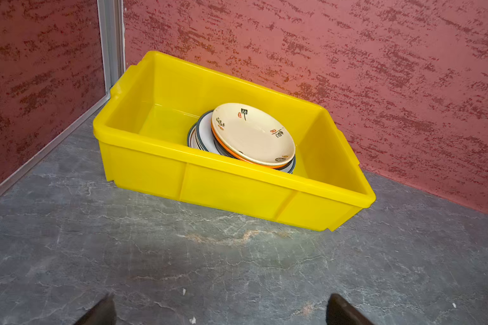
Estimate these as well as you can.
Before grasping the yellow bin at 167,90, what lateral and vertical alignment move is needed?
left by 10.2 centimetres and up by 5.4 centimetres

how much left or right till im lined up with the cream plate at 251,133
right by 6.0 centimetres

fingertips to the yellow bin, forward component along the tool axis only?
40.2 centimetres

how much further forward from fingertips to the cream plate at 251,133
32.1 centimetres

